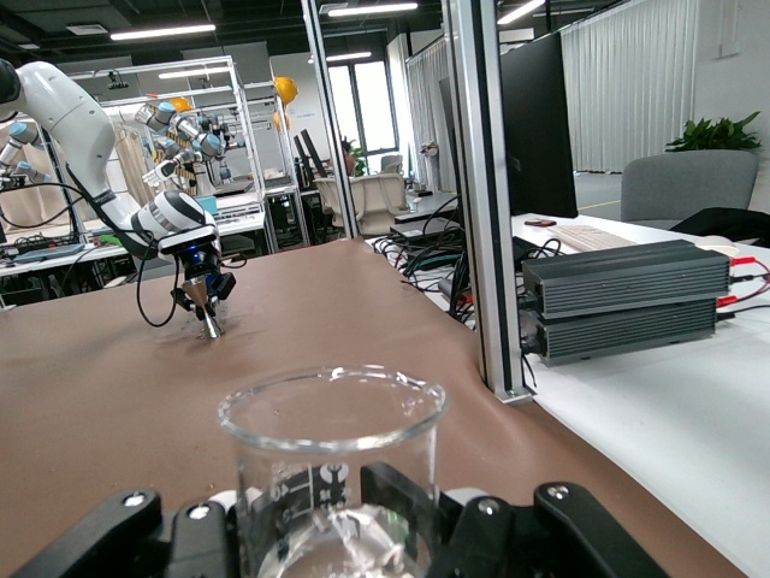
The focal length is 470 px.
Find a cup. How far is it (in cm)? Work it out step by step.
Pixel: (335, 444)
Endpoints: (238, 472), (434, 472)
Span in the image = 434 - 238 = 196 px
True span ≈ 4.4 cm
Depth = focal length * true span / span in the image = 470 * 4.4 / 196 = 10.6 cm
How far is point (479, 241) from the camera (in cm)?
50.3
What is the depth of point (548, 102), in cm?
81.9
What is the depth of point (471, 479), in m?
0.440
